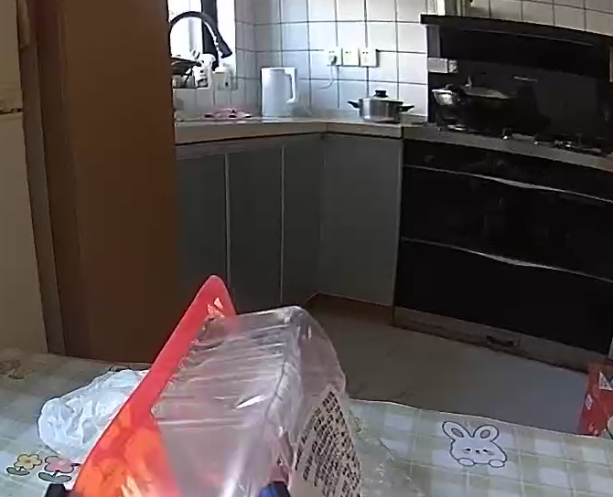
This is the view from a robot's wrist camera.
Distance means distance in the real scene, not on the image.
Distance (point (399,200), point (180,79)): 104 cm.
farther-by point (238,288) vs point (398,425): 105 cm.
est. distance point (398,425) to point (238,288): 110 cm.
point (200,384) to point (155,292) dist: 105 cm.
